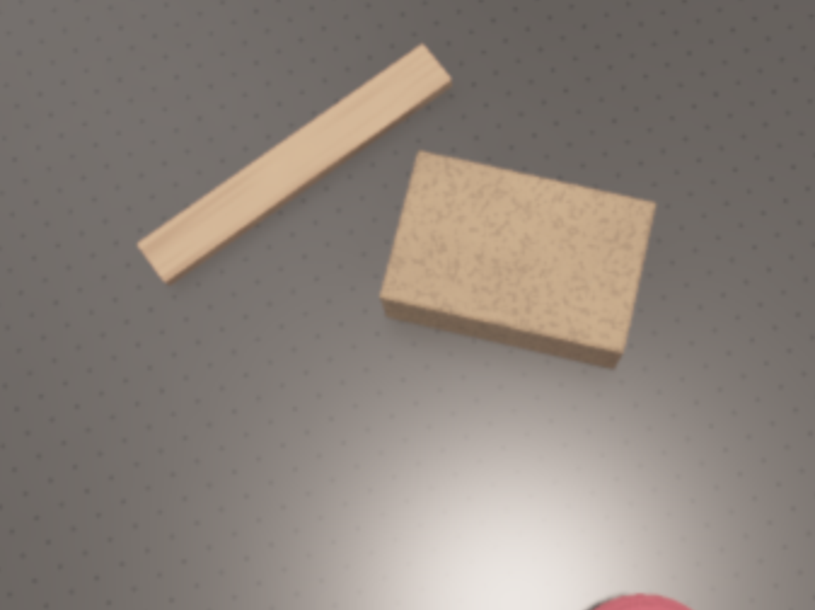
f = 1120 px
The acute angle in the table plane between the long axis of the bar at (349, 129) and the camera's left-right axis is 36 deg.
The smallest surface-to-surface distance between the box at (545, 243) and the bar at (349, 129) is 19 millimeters.
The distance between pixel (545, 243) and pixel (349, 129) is 75 millimeters.
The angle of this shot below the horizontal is 74 deg.
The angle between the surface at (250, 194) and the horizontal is 0 deg.
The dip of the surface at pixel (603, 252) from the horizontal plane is 0 deg.
